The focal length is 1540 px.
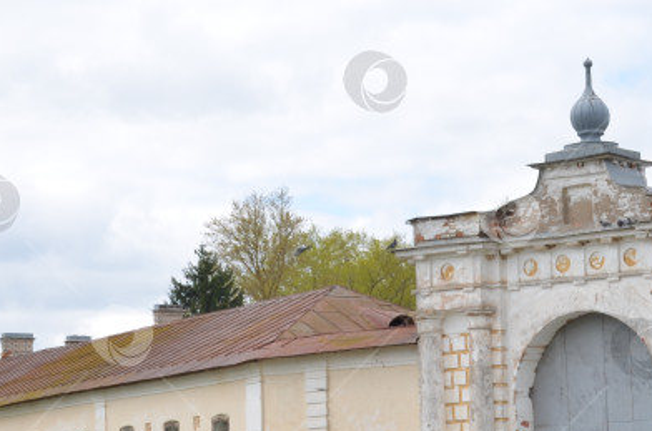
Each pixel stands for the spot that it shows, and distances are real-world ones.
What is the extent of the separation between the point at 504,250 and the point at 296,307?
7340 mm

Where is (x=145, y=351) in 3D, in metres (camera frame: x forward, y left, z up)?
(31.21, 3.67, -2.78)

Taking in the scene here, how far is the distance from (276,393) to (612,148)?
7.00m

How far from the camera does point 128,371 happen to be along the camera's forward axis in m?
29.6

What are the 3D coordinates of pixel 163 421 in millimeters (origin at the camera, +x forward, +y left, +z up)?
(28147, 2972, -3787)

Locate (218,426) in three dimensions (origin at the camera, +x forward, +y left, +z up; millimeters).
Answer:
(26708, 1861, -3672)

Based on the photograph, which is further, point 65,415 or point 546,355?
point 65,415

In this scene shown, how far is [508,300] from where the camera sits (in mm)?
22828

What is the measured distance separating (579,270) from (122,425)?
10876 mm

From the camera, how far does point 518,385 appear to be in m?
22.7

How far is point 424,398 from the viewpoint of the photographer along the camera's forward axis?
75.6 ft

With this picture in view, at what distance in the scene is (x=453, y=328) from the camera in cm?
2295

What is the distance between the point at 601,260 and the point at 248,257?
29.7m

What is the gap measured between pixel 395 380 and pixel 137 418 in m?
6.80

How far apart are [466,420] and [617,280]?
3041mm

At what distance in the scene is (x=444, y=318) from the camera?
23.0 meters

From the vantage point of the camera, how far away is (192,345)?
2948 centimetres

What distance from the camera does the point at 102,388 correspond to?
29606 millimetres

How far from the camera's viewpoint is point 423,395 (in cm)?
2309

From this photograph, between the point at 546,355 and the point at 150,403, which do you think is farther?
the point at 150,403
